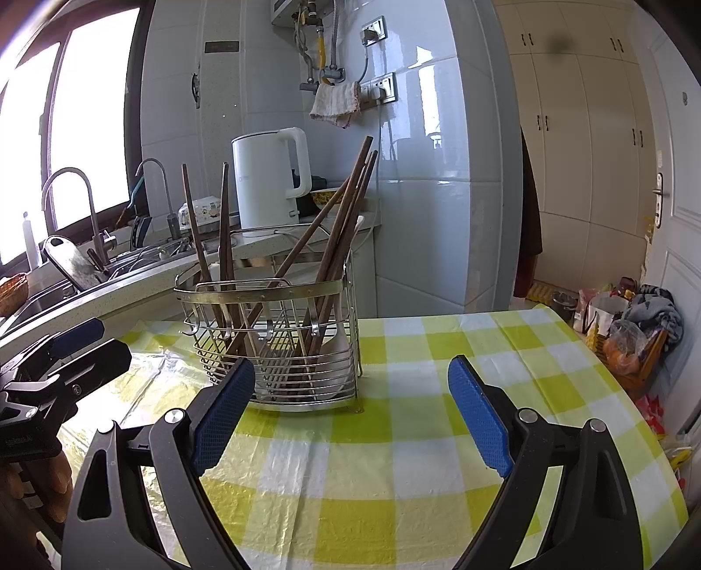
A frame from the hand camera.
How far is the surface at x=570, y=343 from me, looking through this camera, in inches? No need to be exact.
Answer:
12 inches
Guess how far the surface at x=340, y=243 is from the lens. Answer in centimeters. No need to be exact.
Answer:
24 centimeters
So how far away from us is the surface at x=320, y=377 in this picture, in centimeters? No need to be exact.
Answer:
23 centimeters
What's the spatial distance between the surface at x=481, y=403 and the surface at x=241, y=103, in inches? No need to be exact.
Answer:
43 inches
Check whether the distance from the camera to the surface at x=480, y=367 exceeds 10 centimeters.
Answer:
Yes
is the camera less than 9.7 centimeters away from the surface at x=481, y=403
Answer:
Yes
